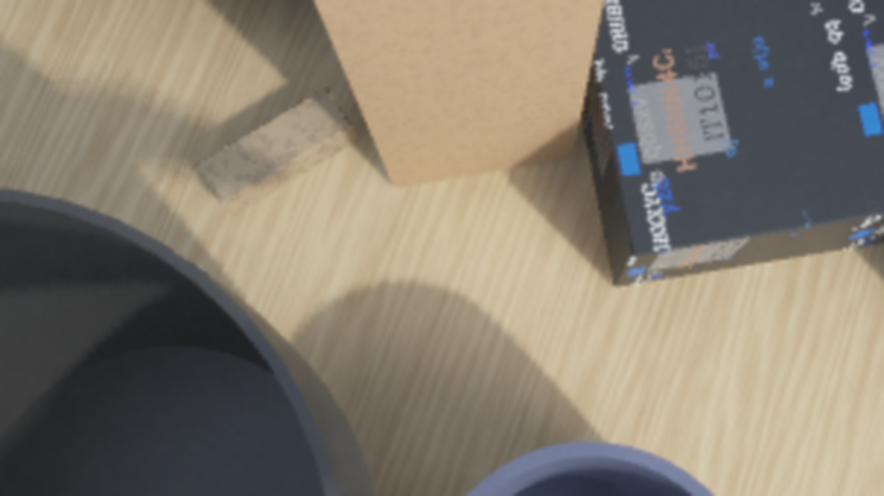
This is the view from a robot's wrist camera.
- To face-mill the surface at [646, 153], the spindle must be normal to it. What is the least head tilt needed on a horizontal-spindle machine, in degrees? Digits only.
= 90
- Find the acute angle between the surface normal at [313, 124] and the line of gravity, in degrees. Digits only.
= 1
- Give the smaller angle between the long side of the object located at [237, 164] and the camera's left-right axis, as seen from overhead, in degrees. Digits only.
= 32
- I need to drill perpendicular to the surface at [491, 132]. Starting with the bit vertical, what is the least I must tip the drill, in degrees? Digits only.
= 90
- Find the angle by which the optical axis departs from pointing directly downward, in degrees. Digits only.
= 15
